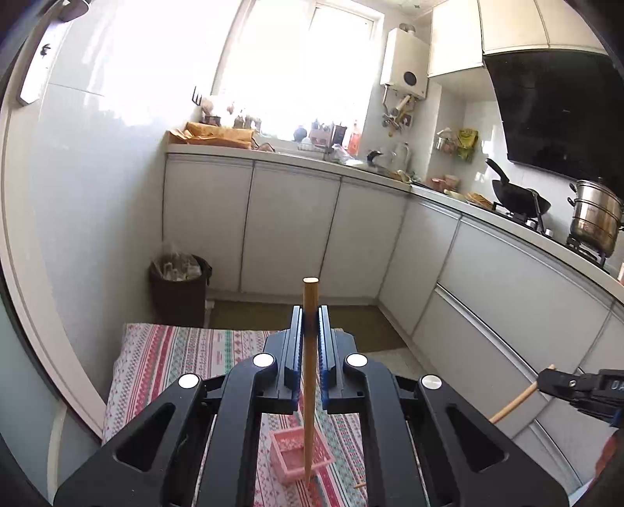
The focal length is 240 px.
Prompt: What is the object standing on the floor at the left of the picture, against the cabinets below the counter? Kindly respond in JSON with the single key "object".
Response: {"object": "trash bin"}

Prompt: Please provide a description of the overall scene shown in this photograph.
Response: The photograph shows a kitchen with pale cabinets, a bright window and a counter bearing cookware and assorted household items. In the foreground, a black gripper holds a slender wooden stick above a surface covered with a patterned cloth. A second gripper, partly visible at the right edge, also holds a wooden stick.

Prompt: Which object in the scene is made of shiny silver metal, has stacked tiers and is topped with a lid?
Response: A steamer pot

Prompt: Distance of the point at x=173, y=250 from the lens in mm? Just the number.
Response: 965

